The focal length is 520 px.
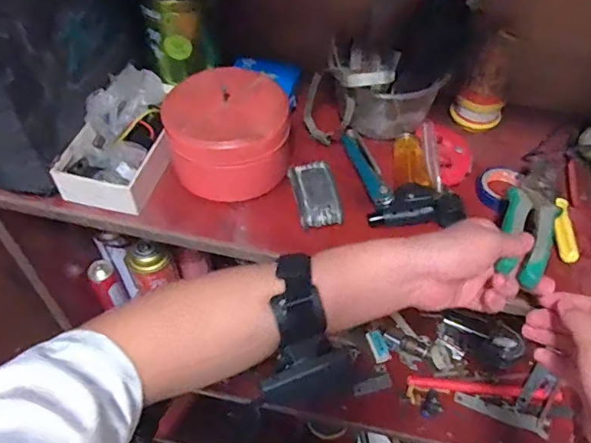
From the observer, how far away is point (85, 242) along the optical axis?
2.559 ft

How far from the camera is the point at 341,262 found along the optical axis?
14.89 inches

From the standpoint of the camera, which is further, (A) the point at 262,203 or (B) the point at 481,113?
(B) the point at 481,113

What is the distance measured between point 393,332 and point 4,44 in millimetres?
678

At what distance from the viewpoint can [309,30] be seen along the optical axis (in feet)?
2.072

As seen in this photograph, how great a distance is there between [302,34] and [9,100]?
0.332m

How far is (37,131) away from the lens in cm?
49.4

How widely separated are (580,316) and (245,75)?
1.259 feet

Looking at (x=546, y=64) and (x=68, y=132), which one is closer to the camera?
(x=68, y=132)

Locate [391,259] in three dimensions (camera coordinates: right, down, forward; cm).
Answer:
(7.0, 2.8, 37.7)

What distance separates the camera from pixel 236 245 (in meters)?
0.524

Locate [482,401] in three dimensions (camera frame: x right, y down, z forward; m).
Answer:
(0.286, 0.275, 0.785)

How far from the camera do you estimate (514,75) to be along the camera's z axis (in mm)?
634

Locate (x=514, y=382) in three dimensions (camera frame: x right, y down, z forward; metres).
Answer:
(0.343, 0.253, 0.804)

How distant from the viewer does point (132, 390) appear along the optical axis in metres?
0.330

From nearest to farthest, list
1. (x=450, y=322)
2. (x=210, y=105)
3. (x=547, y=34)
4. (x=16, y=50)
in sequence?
(x=16, y=50), (x=210, y=105), (x=547, y=34), (x=450, y=322)

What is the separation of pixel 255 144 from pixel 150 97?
0.127 meters

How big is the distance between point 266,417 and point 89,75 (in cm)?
94.6

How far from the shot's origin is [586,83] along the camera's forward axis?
61.2cm

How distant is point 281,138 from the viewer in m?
0.519

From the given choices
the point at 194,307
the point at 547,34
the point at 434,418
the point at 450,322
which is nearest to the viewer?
the point at 194,307

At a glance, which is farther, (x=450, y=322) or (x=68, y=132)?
(x=450, y=322)

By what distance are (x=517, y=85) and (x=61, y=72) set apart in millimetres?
512
